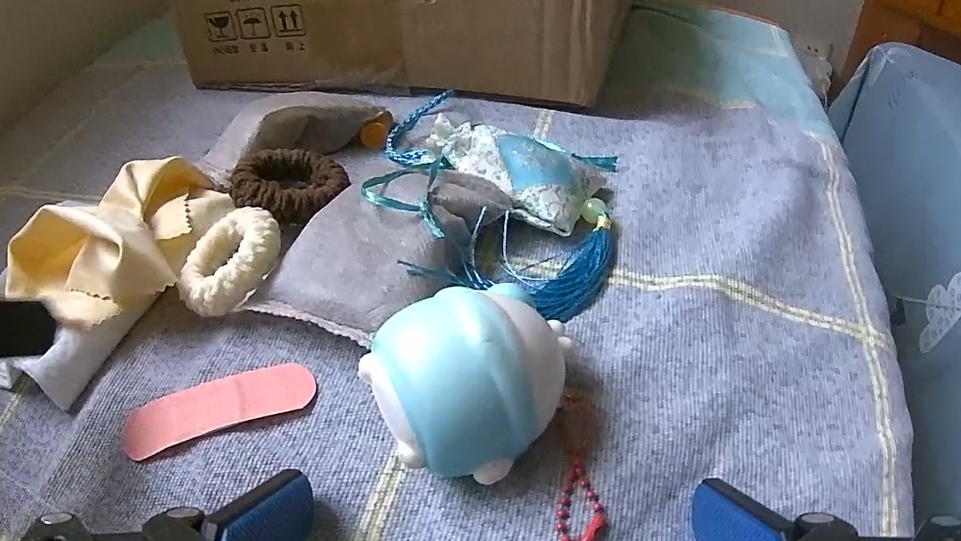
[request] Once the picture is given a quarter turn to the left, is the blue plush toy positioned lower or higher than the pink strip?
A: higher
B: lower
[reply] A
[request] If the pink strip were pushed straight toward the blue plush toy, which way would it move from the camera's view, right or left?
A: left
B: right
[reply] B
